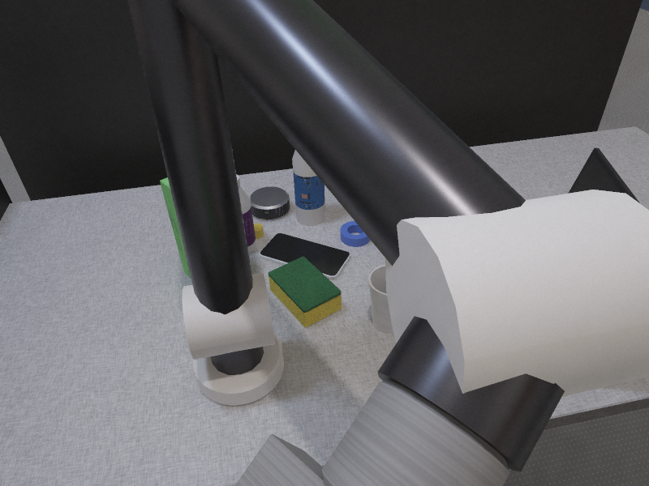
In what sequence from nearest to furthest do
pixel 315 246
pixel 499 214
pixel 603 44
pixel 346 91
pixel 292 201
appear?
pixel 499 214
pixel 346 91
pixel 315 246
pixel 292 201
pixel 603 44

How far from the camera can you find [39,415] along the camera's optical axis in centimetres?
67.0

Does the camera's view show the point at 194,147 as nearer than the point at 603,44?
Yes

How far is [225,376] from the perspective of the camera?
2.204 feet

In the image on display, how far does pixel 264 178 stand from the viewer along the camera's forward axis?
1.152m

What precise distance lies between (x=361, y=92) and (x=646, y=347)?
18.3 cm

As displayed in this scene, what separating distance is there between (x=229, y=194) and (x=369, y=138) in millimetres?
316

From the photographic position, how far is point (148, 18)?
0.441 metres

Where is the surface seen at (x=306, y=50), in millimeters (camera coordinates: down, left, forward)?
(-113, 11, 287)

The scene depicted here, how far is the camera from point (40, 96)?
1104mm

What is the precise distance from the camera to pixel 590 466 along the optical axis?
56.60 inches

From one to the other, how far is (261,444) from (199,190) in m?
0.336

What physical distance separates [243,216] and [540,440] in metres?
1.210

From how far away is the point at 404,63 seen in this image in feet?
4.034

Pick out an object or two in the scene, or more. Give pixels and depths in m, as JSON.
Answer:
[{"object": "phone", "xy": [313, 251], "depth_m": 0.922}, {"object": "sponge", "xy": [305, 291], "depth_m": 0.792}, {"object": "can", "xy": [269, 203], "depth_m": 1.005}]

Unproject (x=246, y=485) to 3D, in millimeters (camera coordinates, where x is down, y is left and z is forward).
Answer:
(116, 38, 235)

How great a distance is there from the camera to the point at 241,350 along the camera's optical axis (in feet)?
2.111

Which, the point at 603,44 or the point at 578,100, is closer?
the point at 603,44
